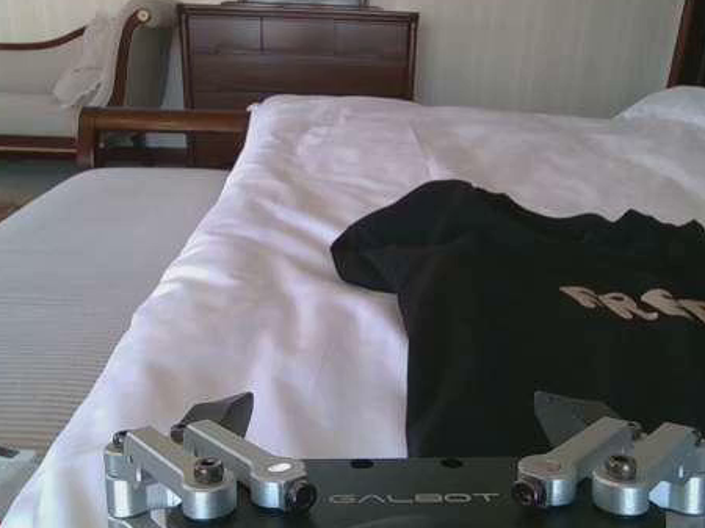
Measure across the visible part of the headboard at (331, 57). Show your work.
Physical size ≈ 113.2 cm
Edge pixels: (182, 57), (414, 57)
Size in pixels = 414 - 182 = 232 px
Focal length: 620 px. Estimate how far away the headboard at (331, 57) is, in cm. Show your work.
Depth = focal length × physical size / size in pixels = 620 × 113.2 / 232 = 302.5 cm
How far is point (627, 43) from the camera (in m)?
3.534
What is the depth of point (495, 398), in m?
0.355
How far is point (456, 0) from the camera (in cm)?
341.1
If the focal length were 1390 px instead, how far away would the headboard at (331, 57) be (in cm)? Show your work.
Depth = focal length × physical size / size in pixels = 1390 × 113.2 / 232 = 678.2 cm
